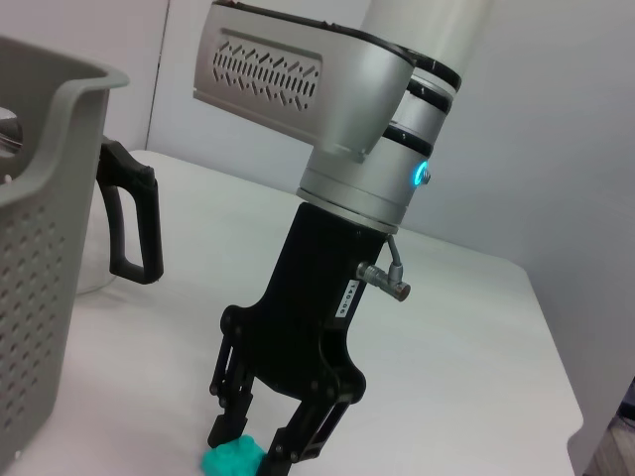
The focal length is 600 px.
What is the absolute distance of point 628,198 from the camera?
821mm

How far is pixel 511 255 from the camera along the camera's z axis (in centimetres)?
87.8

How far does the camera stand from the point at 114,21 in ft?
2.44

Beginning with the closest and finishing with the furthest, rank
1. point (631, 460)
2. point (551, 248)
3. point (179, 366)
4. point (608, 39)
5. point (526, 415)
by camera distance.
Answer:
point (179, 366) → point (526, 415) → point (608, 39) → point (551, 248) → point (631, 460)

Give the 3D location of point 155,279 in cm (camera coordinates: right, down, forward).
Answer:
(-12.3, 2.9, 47.8)

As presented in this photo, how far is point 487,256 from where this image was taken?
0.87 meters

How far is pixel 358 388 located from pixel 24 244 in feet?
0.54

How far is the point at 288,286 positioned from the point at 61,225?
0.11 metres

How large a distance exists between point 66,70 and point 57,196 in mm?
85

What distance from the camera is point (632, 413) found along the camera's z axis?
2.25 metres

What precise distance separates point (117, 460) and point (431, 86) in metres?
0.25

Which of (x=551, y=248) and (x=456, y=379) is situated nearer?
(x=456, y=379)

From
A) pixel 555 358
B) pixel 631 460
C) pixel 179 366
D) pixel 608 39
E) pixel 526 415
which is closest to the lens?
pixel 179 366

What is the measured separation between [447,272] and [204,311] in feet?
1.20

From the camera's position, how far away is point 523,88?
31.75 inches

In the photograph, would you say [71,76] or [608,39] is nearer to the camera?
[71,76]

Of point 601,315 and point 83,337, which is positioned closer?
point 83,337

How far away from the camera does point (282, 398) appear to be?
1.371 ft

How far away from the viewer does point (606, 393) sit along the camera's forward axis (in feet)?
3.00

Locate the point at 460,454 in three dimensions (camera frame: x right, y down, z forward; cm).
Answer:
(10.1, 14.4, 41.1)

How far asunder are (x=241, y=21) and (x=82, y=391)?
0.24 metres

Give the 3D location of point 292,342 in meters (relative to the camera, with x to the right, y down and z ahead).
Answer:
(-0.009, 0.049, 0.295)

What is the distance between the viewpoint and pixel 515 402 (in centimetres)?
49.7
